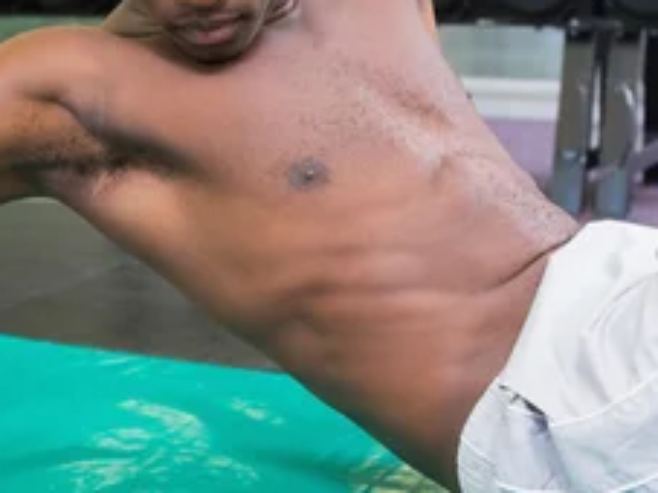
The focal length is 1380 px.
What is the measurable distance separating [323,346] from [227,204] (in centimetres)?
18

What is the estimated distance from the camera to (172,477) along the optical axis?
67.3 inches

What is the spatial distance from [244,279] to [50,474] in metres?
0.48

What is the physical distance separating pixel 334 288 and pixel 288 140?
15 cm

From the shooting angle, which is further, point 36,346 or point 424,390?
point 36,346

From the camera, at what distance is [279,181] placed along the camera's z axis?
135cm

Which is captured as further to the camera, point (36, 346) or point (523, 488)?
point (36, 346)

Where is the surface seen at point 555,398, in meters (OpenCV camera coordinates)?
(0.20, 0.14, 1.25)

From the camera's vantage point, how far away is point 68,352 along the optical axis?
2286 mm

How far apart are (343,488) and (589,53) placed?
252cm

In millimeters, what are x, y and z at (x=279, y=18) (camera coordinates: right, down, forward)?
(-51, -234, 1405)

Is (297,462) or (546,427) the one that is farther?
(297,462)

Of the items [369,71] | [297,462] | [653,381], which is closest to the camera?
[653,381]

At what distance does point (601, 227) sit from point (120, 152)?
1.68 ft

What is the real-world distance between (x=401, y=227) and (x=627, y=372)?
271 mm

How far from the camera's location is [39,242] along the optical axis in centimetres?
350

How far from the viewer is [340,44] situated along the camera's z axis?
140 cm

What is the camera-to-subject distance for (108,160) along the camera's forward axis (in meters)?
1.43

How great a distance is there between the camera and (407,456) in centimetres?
146

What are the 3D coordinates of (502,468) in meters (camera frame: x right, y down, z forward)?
(0.16, 0.21, 1.31)

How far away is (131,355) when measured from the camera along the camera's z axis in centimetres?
227

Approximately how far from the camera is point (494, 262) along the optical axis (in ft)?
4.56

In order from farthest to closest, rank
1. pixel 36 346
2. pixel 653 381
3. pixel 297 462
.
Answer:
1. pixel 36 346
2. pixel 297 462
3. pixel 653 381
